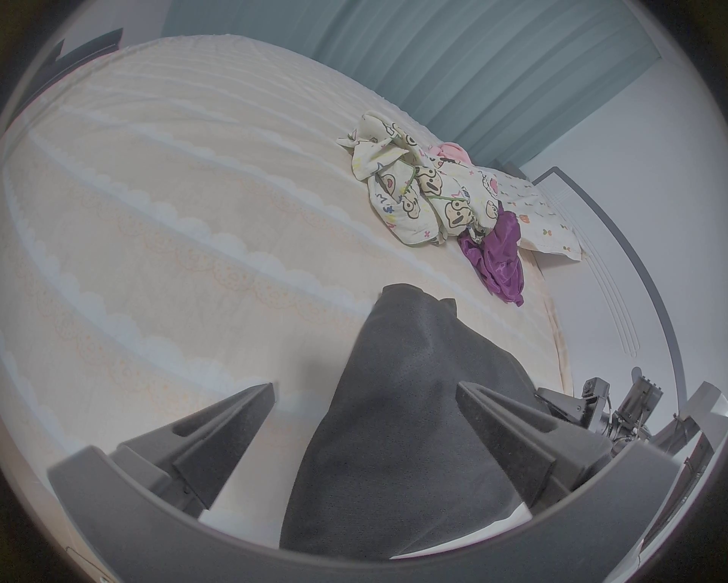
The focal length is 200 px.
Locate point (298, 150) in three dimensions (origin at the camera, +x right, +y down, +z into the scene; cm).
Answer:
(-7.5, -16.4, 19.2)

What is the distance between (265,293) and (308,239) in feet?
0.186

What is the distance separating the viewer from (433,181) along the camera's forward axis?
0.685ft

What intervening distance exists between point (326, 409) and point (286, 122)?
0.329m

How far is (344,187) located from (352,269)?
105mm

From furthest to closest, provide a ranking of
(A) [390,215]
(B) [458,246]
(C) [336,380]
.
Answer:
(B) [458,246] → (A) [390,215] → (C) [336,380]

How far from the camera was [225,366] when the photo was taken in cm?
8.9

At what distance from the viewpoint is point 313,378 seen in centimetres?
11.2

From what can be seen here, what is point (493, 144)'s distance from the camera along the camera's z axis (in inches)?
42.14

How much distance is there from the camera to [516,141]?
3.203ft

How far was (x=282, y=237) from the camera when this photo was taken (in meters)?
0.139

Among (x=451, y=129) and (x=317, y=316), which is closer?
(x=317, y=316)

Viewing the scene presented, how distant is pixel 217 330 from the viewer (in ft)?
0.308

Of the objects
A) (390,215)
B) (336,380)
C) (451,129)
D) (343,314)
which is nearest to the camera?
(336,380)

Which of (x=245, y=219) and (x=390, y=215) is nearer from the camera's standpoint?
(x=245, y=219)

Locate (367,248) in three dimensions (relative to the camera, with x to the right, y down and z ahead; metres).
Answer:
(0.004, -0.041, 0.182)

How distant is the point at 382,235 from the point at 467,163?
30.1cm

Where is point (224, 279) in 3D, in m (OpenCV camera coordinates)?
(-0.085, -0.008, 0.106)

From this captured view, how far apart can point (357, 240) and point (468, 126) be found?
1.546 meters

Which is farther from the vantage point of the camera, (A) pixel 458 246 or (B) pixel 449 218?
(A) pixel 458 246

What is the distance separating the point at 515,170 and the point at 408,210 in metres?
1.543

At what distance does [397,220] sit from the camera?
19.9cm

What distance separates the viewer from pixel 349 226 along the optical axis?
18.1 centimetres
